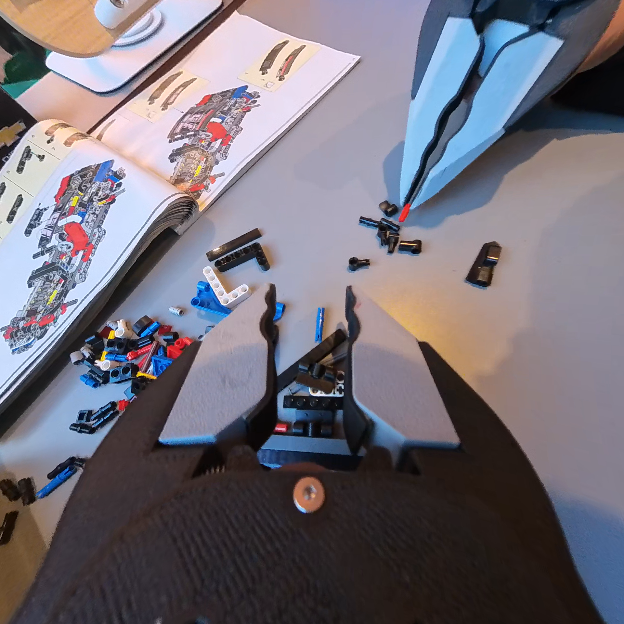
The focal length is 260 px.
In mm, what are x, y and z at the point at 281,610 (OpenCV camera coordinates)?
(-4, 43, 38)

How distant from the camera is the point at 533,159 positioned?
0.695 feet

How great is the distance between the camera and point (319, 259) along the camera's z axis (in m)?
0.205

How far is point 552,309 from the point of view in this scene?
0.170 m

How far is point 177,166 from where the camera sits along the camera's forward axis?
255 mm

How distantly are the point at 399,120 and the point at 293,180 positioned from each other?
116 millimetres

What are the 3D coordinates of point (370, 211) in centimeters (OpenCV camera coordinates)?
(4.8, -8.2, 21.4)

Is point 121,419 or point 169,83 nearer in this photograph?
point 121,419

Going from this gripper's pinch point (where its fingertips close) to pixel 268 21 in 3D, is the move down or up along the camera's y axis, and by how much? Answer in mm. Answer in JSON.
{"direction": "up", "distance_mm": 351}

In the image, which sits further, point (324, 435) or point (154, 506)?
point (324, 435)

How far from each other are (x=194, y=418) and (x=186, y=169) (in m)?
0.264

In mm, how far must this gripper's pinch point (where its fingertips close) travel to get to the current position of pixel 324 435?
89

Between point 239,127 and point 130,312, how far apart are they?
0.678ft

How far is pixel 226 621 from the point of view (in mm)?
37

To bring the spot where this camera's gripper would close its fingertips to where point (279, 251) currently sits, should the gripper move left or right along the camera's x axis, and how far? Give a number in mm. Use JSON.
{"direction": "left", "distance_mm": 26}

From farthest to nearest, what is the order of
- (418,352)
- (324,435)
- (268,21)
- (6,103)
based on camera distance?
(268,21)
(6,103)
(324,435)
(418,352)

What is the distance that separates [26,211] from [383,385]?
0.334m

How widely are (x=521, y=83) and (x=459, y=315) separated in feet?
0.437

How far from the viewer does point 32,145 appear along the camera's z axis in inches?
9.72

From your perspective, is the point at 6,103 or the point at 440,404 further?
the point at 6,103

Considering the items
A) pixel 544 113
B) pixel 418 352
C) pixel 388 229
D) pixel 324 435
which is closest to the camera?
pixel 418 352

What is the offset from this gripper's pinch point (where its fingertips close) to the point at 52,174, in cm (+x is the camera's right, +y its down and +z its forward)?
(-23.2, -10.9, 8.3)

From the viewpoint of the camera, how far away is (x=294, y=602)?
0.126 feet

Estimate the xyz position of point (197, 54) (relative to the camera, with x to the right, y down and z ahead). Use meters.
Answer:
(-0.140, -0.315, 0.320)

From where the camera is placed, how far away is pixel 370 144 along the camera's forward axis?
0.786 feet

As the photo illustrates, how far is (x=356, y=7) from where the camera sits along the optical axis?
1.044ft

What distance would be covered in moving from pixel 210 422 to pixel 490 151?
284 millimetres
